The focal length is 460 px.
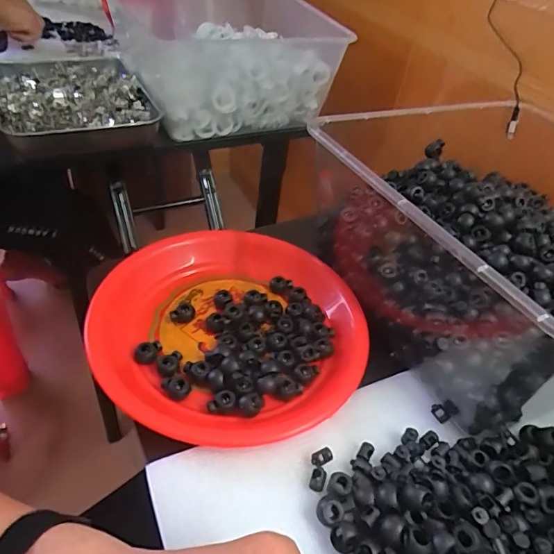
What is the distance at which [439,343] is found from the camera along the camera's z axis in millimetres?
352

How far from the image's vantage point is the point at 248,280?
46.1 cm

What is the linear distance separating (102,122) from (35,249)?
1.668ft

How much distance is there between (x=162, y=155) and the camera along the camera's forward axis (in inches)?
39.15

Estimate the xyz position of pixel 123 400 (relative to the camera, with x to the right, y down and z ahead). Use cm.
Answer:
(-11.0, 8.9, 33.1)

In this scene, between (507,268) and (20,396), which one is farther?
(20,396)

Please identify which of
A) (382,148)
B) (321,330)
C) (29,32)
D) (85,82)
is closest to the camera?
(321,330)

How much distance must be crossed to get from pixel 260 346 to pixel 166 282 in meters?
0.125

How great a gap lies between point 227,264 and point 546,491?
1.060 ft

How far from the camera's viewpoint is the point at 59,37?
91.5 centimetres

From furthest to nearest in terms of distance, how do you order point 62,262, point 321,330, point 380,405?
point 62,262
point 321,330
point 380,405

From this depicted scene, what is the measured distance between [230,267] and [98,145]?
0.918ft

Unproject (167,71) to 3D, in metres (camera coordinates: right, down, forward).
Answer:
(-0.169, -0.318, 0.712)

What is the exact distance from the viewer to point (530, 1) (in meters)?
0.711

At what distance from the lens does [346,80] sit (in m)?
1.073

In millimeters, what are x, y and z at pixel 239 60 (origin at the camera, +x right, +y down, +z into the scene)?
(-52, -305, 648)

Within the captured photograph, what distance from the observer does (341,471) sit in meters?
0.314

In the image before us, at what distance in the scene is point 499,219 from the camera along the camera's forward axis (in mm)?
395

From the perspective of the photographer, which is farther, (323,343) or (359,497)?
(323,343)

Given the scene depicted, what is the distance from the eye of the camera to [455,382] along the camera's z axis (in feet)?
1.132

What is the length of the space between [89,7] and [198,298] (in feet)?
3.049

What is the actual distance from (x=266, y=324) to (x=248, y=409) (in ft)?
0.291

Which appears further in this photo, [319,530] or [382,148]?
[382,148]
